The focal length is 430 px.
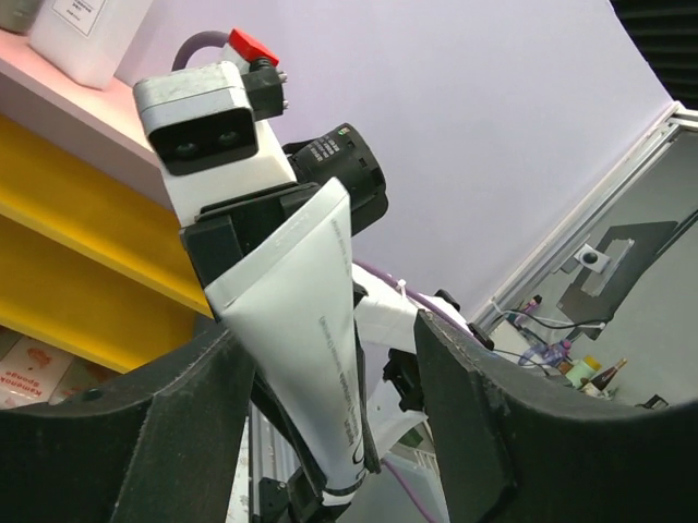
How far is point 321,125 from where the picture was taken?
2.134ft

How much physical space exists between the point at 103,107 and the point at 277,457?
640mm

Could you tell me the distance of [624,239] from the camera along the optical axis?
756 millimetres

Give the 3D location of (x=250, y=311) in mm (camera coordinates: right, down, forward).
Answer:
(-20, 10, 93)

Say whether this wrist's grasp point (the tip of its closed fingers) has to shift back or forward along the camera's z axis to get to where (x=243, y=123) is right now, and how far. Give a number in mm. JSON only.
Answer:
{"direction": "forward", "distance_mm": 24}

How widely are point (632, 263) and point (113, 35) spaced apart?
2.607ft

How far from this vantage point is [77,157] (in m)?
0.609

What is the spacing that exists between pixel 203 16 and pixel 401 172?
364 millimetres

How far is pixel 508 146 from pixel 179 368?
73.2 cm

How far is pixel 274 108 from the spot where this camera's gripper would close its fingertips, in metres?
0.097

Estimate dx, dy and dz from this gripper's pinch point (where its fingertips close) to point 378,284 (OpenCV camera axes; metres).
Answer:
(0.036, 0.000, 0.241)

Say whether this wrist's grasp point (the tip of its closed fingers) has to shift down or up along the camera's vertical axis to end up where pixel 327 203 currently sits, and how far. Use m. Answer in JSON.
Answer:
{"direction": "up", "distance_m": 0.033}

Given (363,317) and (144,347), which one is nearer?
(363,317)

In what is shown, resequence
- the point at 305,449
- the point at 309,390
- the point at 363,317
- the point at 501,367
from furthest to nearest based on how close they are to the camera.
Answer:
the point at 363,317, the point at 305,449, the point at 309,390, the point at 501,367

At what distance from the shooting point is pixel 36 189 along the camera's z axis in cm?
48.7

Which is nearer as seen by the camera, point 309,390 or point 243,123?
point 309,390

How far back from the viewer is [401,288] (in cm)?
41.5

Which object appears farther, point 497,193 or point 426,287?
point 426,287

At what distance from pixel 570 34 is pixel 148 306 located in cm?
76.9

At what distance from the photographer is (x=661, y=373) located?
246.5 centimetres

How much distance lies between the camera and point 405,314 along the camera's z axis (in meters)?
0.395

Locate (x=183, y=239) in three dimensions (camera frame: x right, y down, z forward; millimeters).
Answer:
(-67, -11, 182)

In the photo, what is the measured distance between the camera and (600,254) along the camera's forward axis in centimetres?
77.2

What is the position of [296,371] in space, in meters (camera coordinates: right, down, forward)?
(-0.012, 0.027, 0.111)

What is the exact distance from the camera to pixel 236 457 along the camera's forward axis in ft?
0.373

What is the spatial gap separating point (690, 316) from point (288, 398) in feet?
10.448

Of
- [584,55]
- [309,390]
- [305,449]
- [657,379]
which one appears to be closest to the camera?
[309,390]
